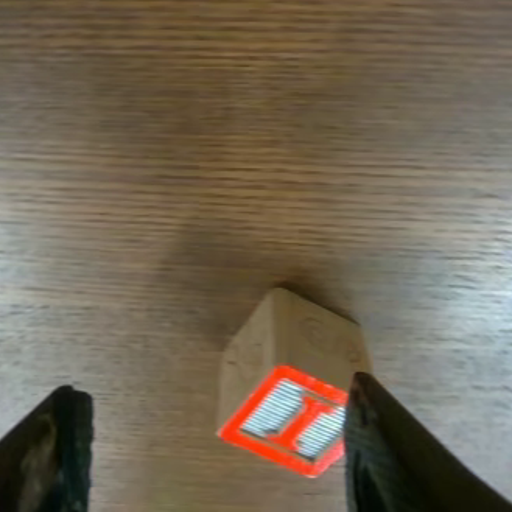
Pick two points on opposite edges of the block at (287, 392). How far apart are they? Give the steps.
True span ~ 4.1 cm
Edges: (260, 457), (323, 309)
Span in the image = sqrt((323 - 260)**2 + (457 - 309)**2) = 161 px
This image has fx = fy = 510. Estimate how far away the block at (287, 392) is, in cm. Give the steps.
Depth = focal length * true span / span in the image = 510 * 4.1 / 161 = 13.0 cm
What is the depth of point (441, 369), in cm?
14.7
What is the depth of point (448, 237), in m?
0.13
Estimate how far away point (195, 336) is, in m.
0.15
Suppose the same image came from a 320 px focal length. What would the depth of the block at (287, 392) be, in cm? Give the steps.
Depth = focal length * true span / span in the image = 320 * 4.1 / 161 = 8.1 cm
